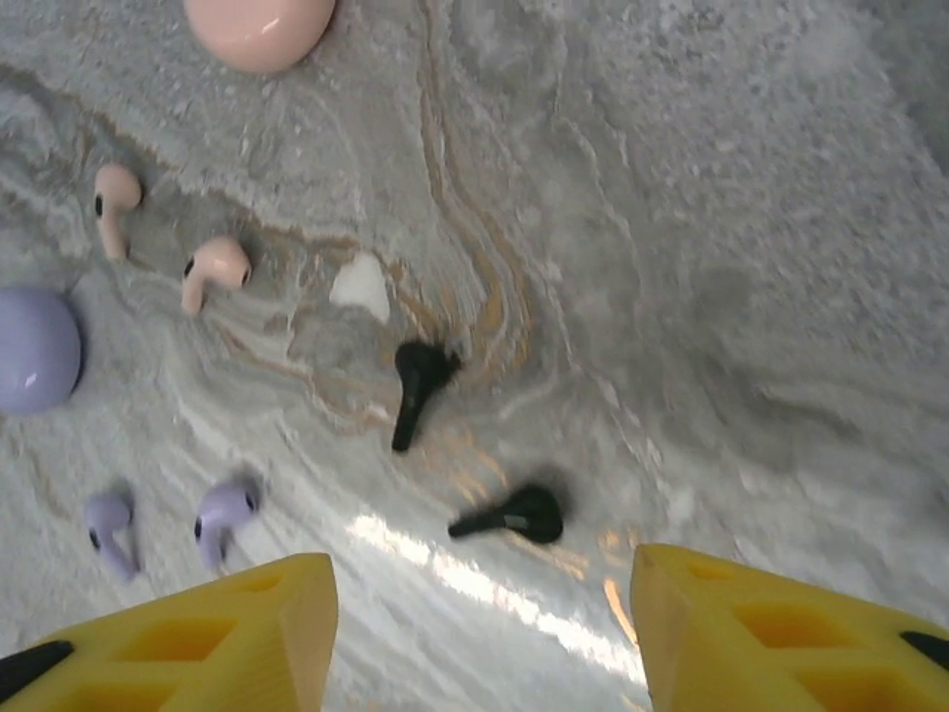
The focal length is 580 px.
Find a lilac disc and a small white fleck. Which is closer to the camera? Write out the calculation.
Lilac disc: pixel (31, 347), depth ~ 20.6 cm
Small white fleck: pixel (361, 284), depth ~ 17.0 cm
Compare the depths: 17.0 < 20.6
Closer: small white fleck
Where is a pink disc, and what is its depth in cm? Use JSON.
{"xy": [260, 27], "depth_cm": 15.9}
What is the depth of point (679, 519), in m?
0.138
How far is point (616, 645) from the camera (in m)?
0.145
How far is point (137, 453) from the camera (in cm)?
21.0
